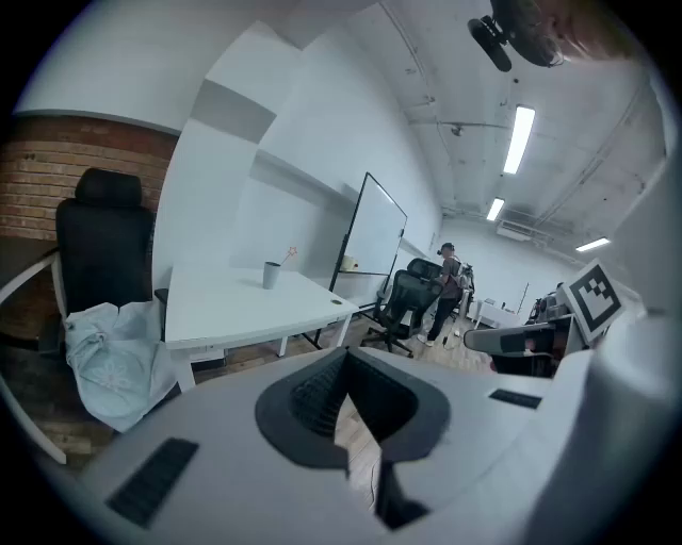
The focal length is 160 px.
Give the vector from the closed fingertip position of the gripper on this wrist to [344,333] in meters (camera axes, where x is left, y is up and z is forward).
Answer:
(-0.003, -0.305, 0.764)

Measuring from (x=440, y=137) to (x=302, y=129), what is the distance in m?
2.28

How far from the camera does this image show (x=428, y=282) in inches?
53.01

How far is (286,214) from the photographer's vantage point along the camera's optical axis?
3.812 feet

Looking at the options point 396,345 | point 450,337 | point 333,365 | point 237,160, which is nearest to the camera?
point 333,365

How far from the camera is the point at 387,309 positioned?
5.071 ft

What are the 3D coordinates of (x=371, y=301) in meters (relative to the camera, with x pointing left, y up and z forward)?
(-0.485, -0.533, 2.681)

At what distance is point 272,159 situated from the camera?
863 millimetres

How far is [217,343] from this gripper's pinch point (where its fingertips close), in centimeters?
41.8

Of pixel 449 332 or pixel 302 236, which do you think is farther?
pixel 449 332

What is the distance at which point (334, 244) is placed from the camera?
1.65 metres

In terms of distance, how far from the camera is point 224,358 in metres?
0.90

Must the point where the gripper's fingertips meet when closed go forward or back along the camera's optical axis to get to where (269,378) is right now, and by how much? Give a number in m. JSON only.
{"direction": "back", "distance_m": 0.045}

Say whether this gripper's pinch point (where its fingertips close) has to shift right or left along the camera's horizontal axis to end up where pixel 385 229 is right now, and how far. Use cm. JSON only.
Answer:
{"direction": "right", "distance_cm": 45.7}

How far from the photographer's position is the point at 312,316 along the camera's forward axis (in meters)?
0.61

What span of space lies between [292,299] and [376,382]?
0.67 m

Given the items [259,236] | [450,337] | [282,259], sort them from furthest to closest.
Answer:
[450,337], [282,259], [259,236]

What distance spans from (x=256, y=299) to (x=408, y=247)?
9.803ft

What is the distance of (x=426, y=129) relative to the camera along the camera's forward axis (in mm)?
1768

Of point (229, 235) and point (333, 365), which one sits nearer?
point (333, 365)

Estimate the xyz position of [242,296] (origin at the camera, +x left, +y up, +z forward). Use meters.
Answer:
(0.393, -0.102, 0.567)

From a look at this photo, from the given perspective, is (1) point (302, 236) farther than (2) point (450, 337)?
No

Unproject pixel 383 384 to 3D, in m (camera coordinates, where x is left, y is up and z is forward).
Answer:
(-0.021, -0.060, 0.072)

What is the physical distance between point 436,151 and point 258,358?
372.3cm

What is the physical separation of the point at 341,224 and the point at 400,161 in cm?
125.9

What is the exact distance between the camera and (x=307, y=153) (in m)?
0.96

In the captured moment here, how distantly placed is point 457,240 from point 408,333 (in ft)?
13.63
